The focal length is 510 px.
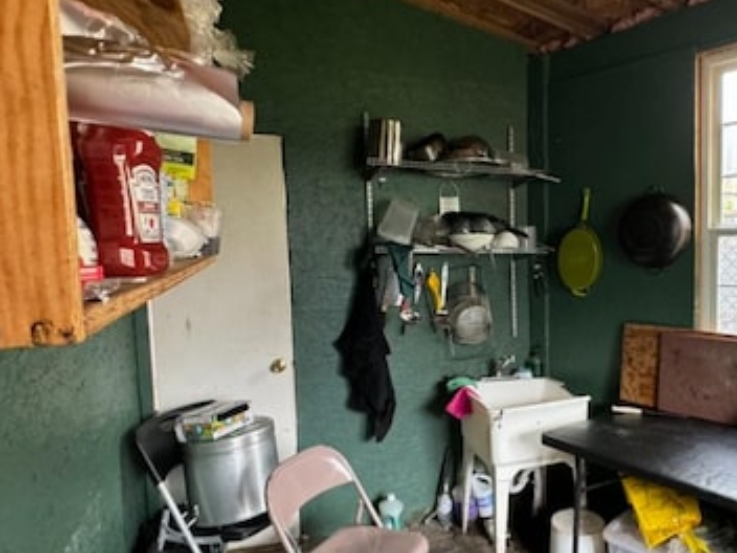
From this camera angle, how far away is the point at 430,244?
8.09 feet

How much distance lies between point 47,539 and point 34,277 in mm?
1076

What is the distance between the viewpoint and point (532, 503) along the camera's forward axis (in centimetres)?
249

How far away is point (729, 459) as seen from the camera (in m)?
1.56

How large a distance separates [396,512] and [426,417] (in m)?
0.48

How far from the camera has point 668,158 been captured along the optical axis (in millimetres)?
2126

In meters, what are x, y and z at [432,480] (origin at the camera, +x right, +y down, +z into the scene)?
(0.38, 1.10, 2.73)

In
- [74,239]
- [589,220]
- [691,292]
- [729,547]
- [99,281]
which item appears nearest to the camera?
[74,239]

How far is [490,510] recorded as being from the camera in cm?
247

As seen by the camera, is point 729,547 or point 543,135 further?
point 543,135

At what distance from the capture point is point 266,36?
2.42 meters

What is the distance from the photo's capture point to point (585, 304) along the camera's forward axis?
255 cm

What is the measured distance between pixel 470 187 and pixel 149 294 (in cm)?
215

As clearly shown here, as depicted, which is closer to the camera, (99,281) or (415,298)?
(99,281)

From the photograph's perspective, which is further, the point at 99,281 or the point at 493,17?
the point at 493,17

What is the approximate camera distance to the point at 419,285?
2612 mm

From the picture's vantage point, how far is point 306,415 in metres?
2.57

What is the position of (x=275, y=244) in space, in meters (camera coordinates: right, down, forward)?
(-0.37, -0.15, 2.49)

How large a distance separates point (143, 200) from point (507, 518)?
2.27m

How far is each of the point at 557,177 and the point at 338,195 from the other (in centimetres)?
119

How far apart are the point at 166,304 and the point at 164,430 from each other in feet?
1.76

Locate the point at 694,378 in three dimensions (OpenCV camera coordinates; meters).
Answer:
(1.45, 0.45, 1.99)

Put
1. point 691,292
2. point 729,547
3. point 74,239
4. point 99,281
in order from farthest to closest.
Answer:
point 691,292 > point 729,547 > point 99,281 > point 74,239
